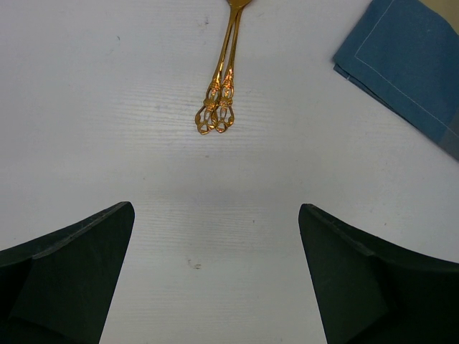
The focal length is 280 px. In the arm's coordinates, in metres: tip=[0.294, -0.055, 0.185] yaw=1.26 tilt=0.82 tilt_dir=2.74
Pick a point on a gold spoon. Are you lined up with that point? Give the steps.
Gold spoon: at (204, 122)
Going straight down, the gripper lands at: (208, 181)
Offset right in the picture ≈ -0.003 m
Offset up in the picture ≈ 0.065 m
Picture right, in the arm's axes = (cos(yaw), sin(yaw)) = (cos(1.26), sin(1.26)) = (0.306, 0.952)
Picture up, in the arm's axes = (-sin(yaw), cos(yaw)) = (-0.952, 0.306)
Move = offset right × picture right + offset up × picture up = -0.003 × (0.306, 0.952) + 0.065 × (-0.952, 0.306) = (-0.063, 0.017) m
Goal = tip + move = (0.294, -0.055) + (-0.063, 0.017) = (0.231, -0.038) m
Distance to move = √((-0.063)² + 0.017²) = 0.065 m
Lined up (within 0.02 m)? 0.065 ≥ 0.02, so no
